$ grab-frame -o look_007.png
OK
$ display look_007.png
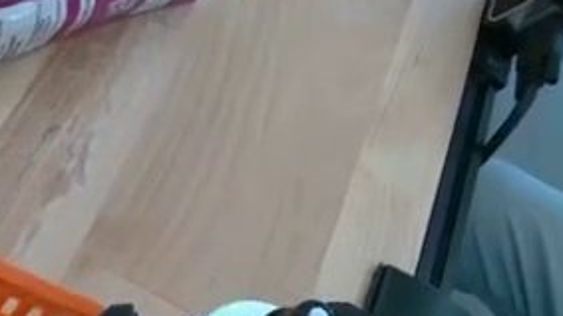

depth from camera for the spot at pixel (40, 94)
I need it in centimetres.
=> 23.5 centimeters.
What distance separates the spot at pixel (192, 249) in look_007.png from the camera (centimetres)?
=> 24.4 centimeters.
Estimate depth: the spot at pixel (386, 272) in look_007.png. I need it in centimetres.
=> 28.0 centimeters.
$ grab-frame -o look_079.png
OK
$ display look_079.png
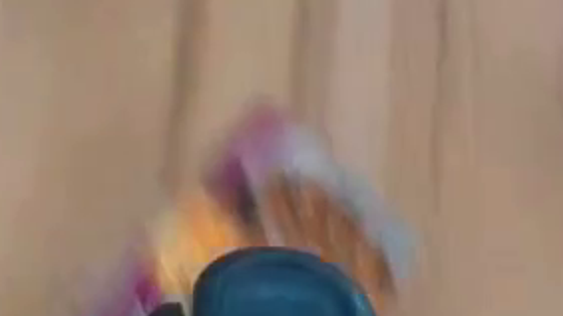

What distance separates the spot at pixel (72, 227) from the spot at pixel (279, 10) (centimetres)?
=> 12.8 centimeters.
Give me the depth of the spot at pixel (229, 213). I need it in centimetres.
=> 20.6 centimeters.
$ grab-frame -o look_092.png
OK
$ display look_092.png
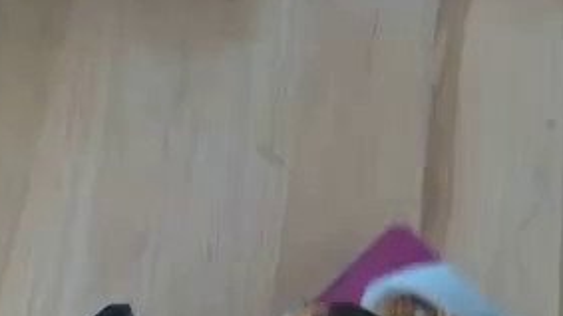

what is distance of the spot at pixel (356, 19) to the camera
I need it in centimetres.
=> 25.6 centimeters.
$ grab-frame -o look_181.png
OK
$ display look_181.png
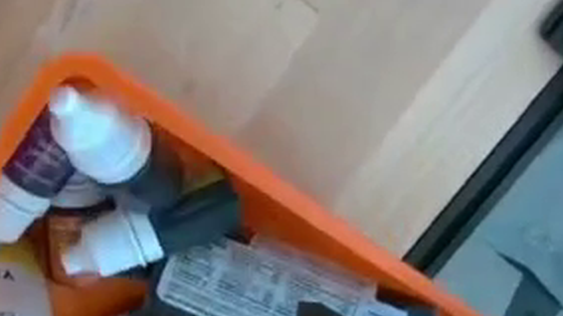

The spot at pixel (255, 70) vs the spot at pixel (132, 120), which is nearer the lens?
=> The spot at pixel (132, 120).
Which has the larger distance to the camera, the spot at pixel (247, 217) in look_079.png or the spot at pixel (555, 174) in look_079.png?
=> The spot at pixel (555, 174) in look_079.png.
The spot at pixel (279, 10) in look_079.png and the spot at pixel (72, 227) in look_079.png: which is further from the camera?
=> The spot at pixel (279, 10) in look_079.png.
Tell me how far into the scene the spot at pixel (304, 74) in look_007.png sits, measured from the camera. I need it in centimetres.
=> 30.5 centimeters.
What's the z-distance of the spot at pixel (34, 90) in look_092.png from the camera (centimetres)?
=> 23.4 centimeters.
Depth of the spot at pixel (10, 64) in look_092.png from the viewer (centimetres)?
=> 23.6 centimeters.
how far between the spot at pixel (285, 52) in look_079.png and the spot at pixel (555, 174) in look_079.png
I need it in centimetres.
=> 13.7 centimeters.
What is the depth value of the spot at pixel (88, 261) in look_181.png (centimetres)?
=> 15.3 centimeters.
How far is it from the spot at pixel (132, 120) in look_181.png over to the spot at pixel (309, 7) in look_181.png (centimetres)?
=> 8.0 centimeters.
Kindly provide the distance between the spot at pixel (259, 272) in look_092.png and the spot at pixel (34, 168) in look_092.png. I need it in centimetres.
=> 8.9 centimeters.
